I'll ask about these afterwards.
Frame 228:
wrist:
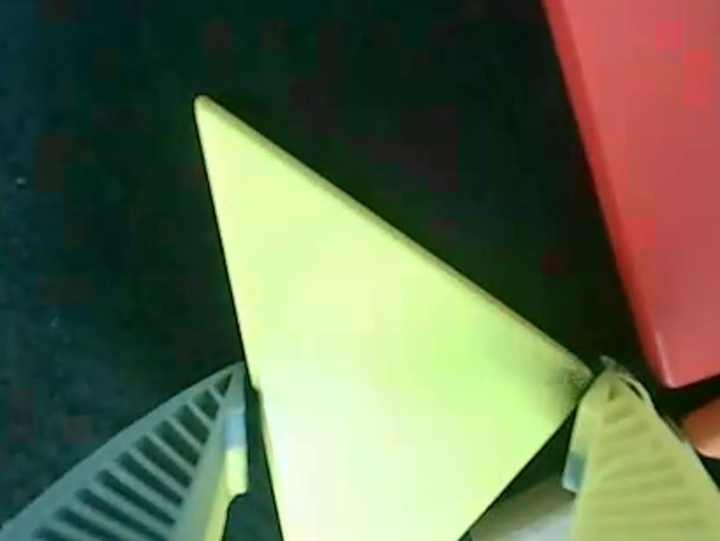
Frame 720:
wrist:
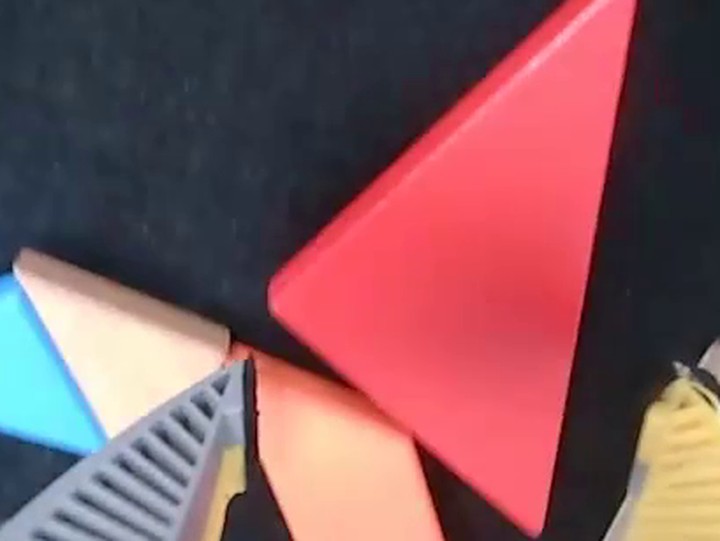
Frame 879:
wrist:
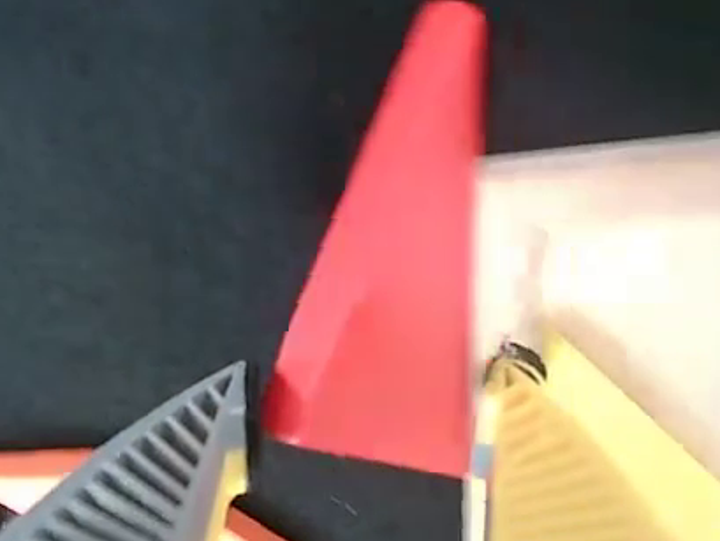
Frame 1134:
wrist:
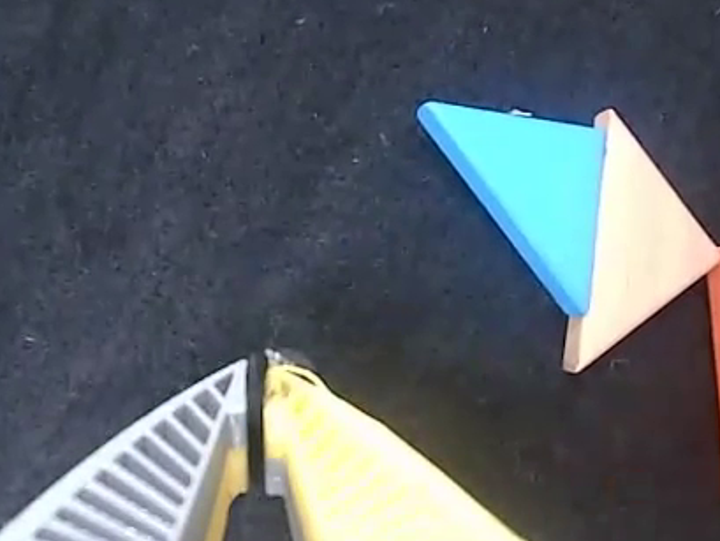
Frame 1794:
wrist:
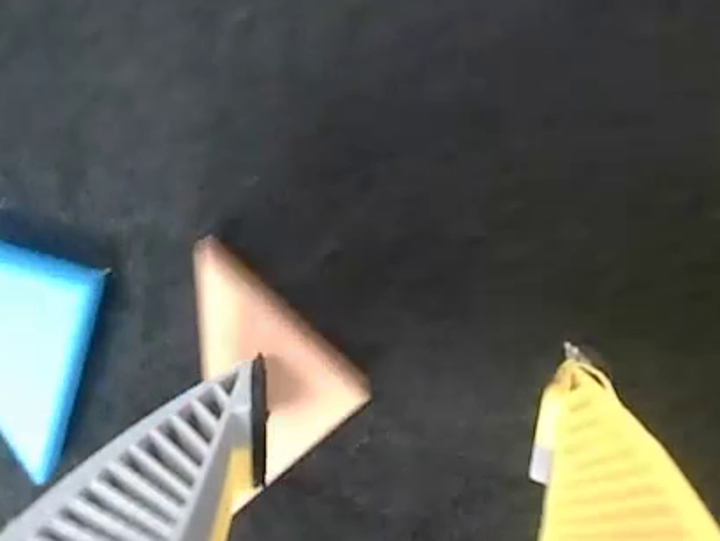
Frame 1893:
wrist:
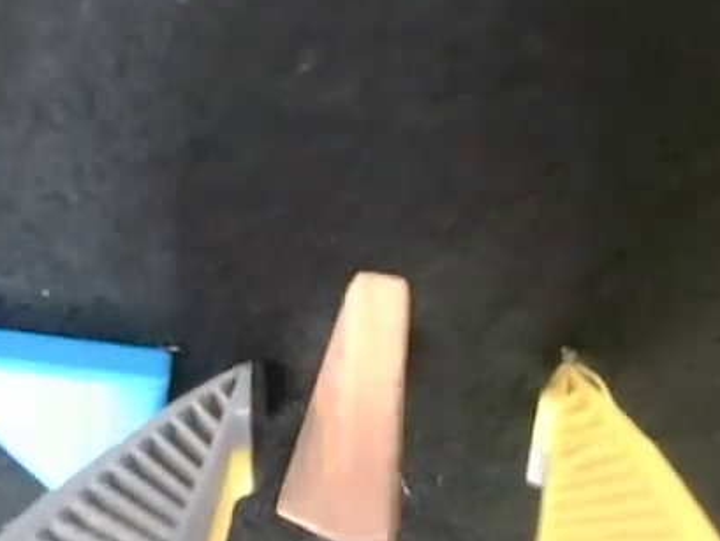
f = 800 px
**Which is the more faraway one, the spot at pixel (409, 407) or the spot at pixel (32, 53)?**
The spot at pixel (409, 407), I'd say.

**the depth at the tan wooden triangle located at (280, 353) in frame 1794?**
I'd estimate 13 cm.

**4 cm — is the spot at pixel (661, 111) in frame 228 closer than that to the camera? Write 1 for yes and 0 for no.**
0

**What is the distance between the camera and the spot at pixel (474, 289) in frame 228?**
The depth is 11 cm.

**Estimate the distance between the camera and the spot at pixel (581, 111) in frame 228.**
It's 10 cm away.

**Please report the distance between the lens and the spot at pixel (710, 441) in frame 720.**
11 cm from the camera.

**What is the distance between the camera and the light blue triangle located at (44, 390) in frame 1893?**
Roughly 10 cm from the viewpoint.

